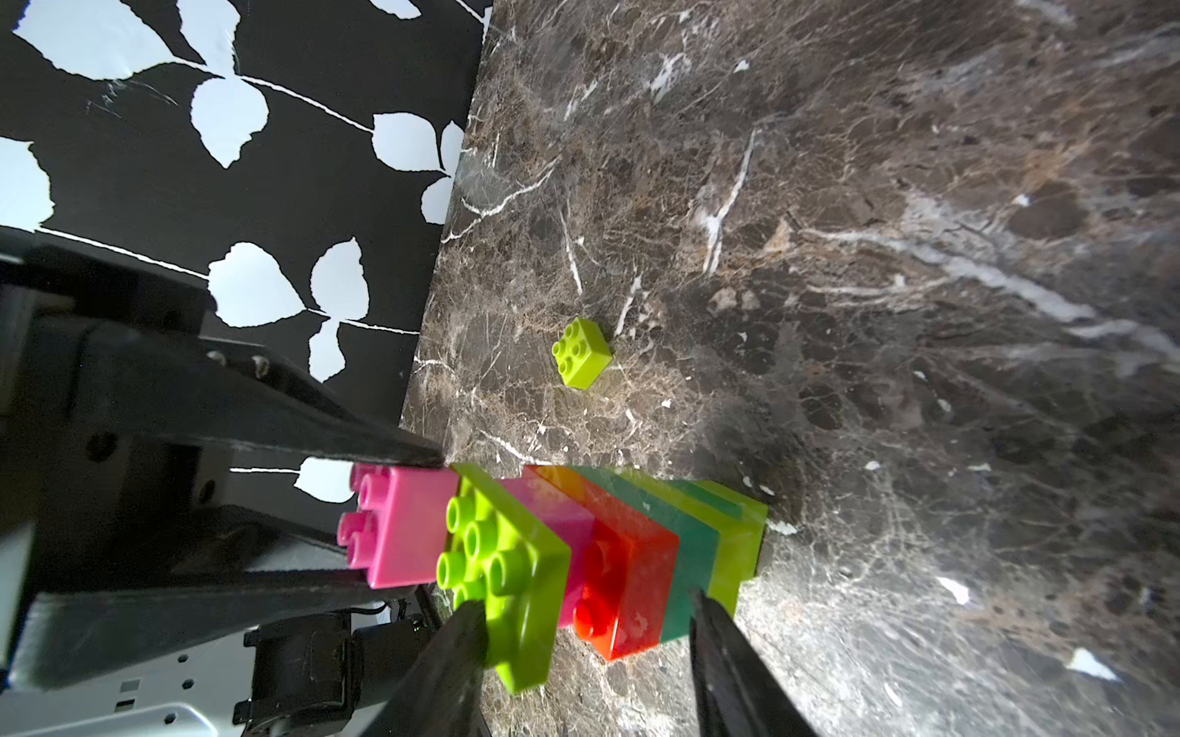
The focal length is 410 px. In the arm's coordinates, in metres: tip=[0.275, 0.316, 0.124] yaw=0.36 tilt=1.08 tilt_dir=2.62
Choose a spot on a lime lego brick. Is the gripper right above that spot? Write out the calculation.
Lime lego brick: pixel (579, 351)
Spot straight below the gripper: (587, 615)
Offset right in the picture: about -0.112 m
Offset up in the picture: about 0.112 m
Picture right, in the arm's axes = (cos(yaw), sin(yaw)) = (cos(0.36), sin(0.36)) = (0.936, 0.352)
Picture up, in the arm's axes = (-sin(yaw), cos(yaw)) = (-0.352, 0.936)
Move = offset right * picture right + offset up * picture up = -0.112 * (0.936, 0.352) + 0.112 * (-0.352, 0.936) = (-0.144, 0.065) m
New position = tip + move = (0.275, 0.316) + (-0.144, 0.065) = (0.131, 0.381) m
Distance to move = sqrt((-0.144)^2 + 0.065^2) = 0.158 m
Lined up (within 0.02 m)? 0.158 >= 0.02, so no
